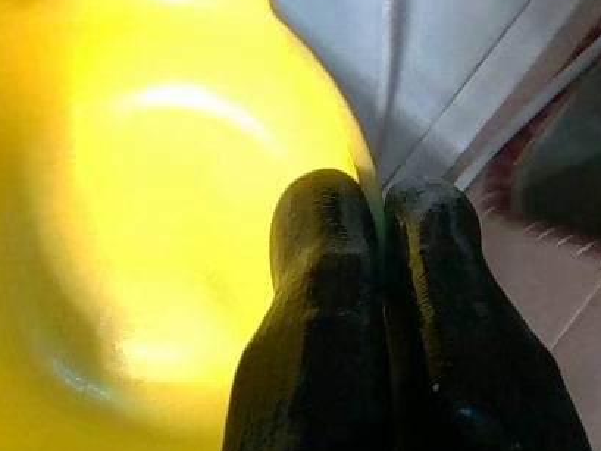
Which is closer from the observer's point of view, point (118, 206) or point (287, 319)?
point (287, 319)

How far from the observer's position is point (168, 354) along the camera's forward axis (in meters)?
0.134

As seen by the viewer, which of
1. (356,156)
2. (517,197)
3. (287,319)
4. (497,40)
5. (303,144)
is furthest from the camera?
(497,40)

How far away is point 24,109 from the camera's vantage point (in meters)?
0.135

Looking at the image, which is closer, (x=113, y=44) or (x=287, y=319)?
(x=287, y=319)

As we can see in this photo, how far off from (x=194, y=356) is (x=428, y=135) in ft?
1.356

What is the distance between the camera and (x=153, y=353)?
134 millimetres

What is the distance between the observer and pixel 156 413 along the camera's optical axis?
5.18 inches

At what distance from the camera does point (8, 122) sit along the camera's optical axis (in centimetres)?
13.4

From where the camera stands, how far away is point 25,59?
130 millimetres

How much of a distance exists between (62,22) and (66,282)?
0.058 meters

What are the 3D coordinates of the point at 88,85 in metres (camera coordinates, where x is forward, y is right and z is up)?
(0.136, -0.048, 0.032)

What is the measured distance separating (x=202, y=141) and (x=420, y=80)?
0.405 meters

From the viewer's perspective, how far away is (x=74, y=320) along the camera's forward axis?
0.137m

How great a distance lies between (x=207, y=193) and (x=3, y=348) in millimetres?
55

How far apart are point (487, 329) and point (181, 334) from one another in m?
0.085

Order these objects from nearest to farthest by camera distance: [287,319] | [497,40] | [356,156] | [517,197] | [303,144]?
[287,319]
[356,156]
[303,144]
[517,197]
[497,40]

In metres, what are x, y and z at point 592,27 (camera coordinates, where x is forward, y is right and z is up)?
(0.441, 0.231, 0.157)

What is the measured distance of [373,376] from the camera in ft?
0.193

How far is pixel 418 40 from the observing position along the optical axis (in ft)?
1.641

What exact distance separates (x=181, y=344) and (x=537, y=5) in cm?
48.8

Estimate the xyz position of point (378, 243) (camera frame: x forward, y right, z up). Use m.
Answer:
(0.087, 0.012, -0.003)

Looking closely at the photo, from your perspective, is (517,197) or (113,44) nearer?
(113,44)
